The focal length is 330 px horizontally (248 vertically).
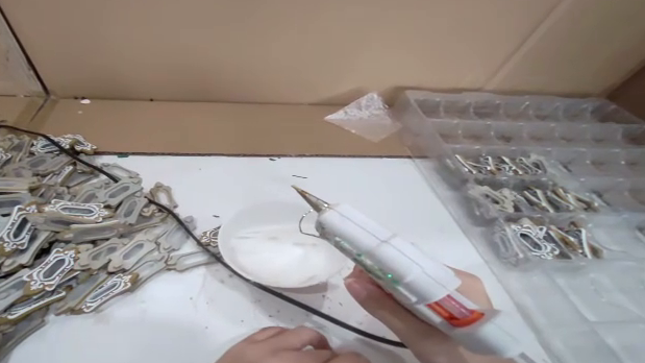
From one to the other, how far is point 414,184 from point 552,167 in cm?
17.6

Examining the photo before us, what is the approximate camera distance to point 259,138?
0.48m

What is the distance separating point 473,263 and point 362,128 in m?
0.30

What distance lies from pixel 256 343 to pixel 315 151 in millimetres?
344

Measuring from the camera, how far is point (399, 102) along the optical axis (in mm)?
589

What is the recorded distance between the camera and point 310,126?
0.53m

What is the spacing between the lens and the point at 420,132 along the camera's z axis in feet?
1.74

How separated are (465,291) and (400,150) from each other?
36.3cm

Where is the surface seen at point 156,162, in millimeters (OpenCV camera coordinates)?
(-213, -35, 393)

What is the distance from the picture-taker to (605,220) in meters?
0.45

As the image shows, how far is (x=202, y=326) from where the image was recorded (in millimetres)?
239

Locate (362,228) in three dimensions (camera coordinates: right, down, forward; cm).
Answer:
(1.8, 3.1, 16.6)

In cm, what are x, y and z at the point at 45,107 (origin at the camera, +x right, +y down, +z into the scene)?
(-40.5, -14.8, 42.8)

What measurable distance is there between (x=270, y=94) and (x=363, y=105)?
0.495ft

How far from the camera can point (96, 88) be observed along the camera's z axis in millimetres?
466

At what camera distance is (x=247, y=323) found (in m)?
0.25

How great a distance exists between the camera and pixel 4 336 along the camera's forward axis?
183 millimetres
